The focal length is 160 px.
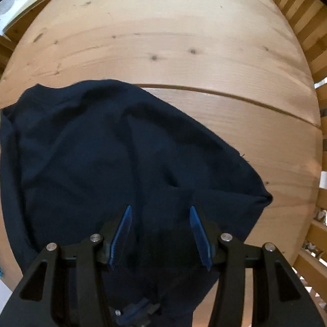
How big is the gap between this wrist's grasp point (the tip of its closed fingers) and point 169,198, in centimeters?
1.4

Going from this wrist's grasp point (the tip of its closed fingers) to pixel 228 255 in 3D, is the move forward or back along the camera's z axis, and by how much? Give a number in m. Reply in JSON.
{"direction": "back", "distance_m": 0.067}

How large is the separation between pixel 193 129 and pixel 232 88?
0.210ft

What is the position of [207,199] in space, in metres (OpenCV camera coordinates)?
(0.038, 0.031, 0.128)

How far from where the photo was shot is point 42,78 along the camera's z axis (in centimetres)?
16.3

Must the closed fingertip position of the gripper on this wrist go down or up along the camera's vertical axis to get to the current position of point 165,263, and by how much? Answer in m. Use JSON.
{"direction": "down", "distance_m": 0.052}

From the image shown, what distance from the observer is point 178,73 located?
139 mm

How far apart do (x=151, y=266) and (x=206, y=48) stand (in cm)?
23.6

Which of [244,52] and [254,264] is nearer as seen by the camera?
[254,264]

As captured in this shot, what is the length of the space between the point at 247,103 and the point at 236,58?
5.9cm

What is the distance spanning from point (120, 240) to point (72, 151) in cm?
10.7

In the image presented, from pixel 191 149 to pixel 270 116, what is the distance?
97mm

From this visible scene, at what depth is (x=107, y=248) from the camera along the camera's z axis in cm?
6.7

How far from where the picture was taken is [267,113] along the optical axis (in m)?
0.13

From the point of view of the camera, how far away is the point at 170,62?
139mm

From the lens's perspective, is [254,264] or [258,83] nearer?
[254,264]

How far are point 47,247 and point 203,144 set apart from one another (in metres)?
0.14

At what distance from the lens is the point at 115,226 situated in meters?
0.09

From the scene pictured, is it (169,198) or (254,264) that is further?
(169,198)

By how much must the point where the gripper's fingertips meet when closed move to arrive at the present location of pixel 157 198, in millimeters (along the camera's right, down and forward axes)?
(-2, -10, 4)

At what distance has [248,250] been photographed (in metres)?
0.07

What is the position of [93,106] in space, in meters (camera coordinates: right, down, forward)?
(-0.072, -0.060, 0.142)

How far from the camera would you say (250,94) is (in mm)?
132

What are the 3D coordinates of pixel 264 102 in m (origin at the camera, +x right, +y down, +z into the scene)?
(0.107, -0.065, 0.130)

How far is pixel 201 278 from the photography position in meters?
0.12
